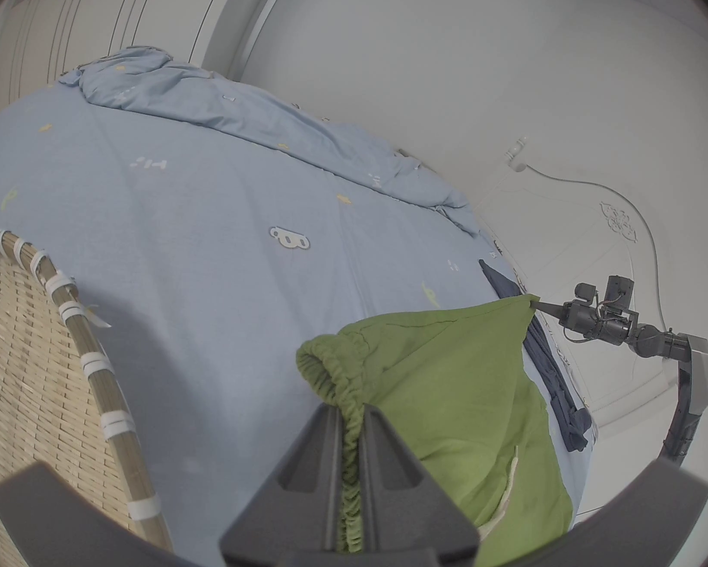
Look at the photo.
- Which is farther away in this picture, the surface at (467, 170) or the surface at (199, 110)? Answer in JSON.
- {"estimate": "surface at (467, 170)"}
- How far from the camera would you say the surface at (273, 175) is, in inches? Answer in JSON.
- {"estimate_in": 13.1}
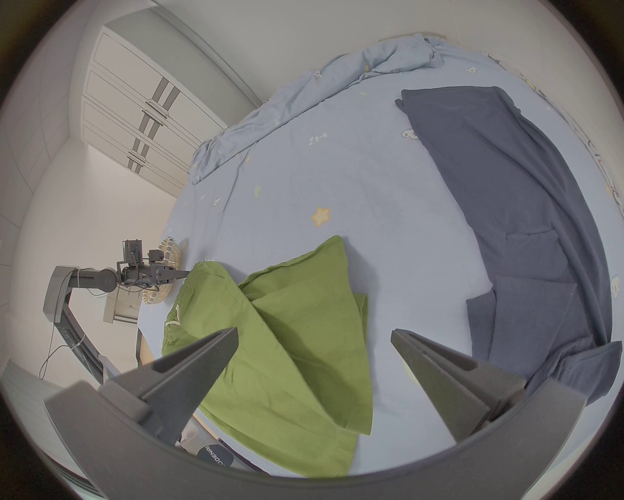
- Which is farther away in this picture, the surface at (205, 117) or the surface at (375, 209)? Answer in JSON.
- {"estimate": "surface at (205, 117)"}
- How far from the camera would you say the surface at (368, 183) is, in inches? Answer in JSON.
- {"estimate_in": 9.8}
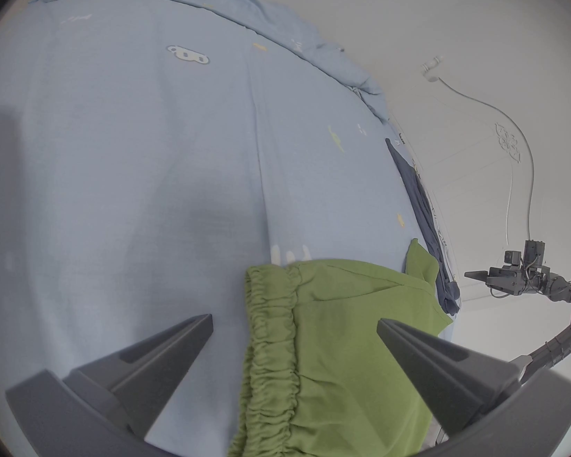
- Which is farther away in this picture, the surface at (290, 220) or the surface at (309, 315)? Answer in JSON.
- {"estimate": "surface at (290, 220)"}
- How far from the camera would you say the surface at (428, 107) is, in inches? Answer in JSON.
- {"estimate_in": 29.6}
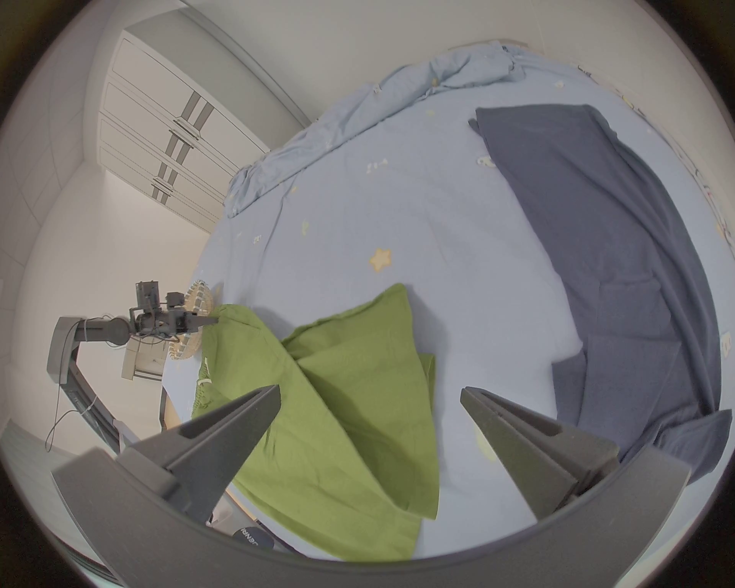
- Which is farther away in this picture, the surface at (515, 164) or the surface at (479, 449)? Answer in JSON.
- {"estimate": "surface at (515, 164)"}
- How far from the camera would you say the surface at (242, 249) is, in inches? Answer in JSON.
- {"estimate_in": 22.7}
